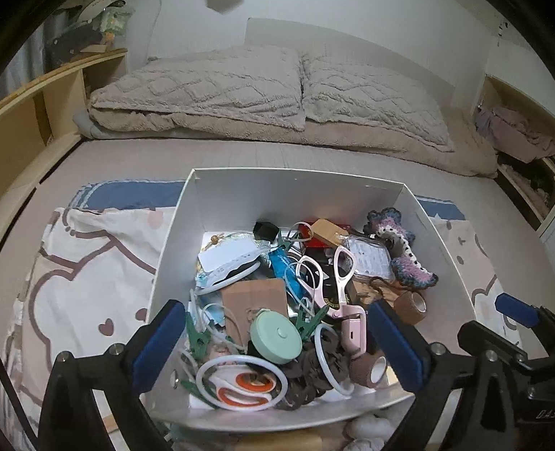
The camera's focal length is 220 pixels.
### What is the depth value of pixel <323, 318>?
Approx. 20.5cm.

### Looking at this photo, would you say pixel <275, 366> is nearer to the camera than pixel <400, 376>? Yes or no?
No.

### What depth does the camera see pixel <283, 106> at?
Approx. 58.4cm.

